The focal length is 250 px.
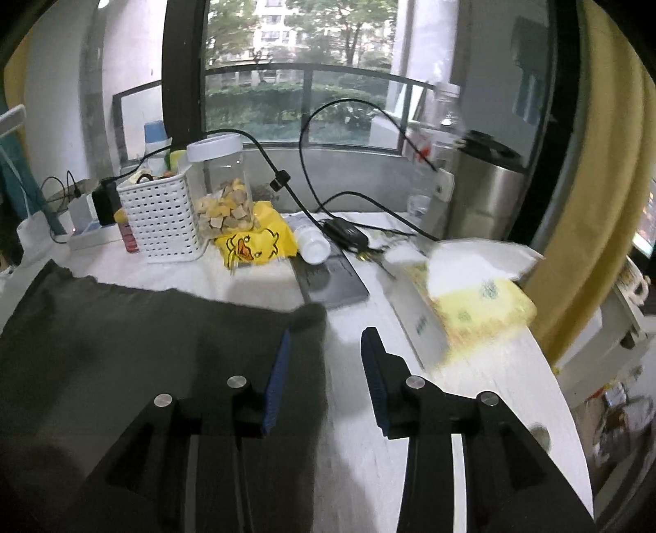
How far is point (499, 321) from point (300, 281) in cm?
19.4

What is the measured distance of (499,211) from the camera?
0.674ft

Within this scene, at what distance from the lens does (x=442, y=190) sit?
228 millimetres

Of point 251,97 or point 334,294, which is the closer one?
point 334,294

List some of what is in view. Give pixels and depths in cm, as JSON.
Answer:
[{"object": "white basket", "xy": [160, 222], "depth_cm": 24.6}]

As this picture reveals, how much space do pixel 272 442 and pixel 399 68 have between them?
0.508 meters

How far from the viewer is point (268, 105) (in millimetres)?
330

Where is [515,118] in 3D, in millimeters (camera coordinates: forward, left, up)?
(381, -440, 345)

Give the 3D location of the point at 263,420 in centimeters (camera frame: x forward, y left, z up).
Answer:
(6.4, 1.8, -4.6)

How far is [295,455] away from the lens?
132mm

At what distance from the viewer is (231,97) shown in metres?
0.308

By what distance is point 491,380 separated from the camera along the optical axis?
17.2 cm

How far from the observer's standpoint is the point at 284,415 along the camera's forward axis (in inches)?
6.12

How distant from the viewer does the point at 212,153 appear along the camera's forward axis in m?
0.219

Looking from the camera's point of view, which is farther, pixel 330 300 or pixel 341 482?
pixel 330 300

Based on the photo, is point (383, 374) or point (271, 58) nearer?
point (383, 374)

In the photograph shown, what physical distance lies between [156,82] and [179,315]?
1978 millimetres

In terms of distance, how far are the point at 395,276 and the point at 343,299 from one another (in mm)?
64
